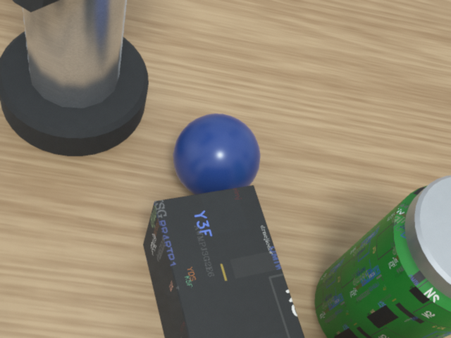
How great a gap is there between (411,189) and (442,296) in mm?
214

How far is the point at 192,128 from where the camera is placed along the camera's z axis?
426mm

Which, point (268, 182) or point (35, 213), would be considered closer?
point (35, 213)

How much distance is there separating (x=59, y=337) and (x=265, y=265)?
0.485 ft

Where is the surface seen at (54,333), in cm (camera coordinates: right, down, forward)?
(-11.5, 11.0, 39.0)

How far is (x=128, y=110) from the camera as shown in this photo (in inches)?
17.57

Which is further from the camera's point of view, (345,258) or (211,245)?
(345,258)

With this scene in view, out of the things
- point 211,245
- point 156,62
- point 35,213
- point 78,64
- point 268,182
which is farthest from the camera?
point 156,62

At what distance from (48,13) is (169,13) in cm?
21.0

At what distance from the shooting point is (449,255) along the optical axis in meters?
0.305

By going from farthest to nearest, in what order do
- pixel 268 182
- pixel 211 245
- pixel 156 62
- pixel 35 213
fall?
pixel 156 62 > pixel 268 182 > pixel 35 213 > pixel 211 245

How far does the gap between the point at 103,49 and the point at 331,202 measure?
0.737 ft

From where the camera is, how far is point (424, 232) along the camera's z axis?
30.8 centimetres

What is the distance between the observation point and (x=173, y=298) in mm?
358

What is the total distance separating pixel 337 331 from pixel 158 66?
0.271 m

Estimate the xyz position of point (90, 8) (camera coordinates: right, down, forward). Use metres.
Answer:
(-0.082, -0.097, 0.351)

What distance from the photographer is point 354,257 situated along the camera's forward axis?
37.8cm

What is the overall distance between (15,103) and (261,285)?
225 mm

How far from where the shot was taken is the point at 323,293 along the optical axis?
1.381ft

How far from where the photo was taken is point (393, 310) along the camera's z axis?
1.124ft

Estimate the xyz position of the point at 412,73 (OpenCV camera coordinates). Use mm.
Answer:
(188, -96, 584)

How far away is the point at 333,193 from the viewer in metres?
0.493

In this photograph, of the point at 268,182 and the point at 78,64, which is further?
the point at 268,182
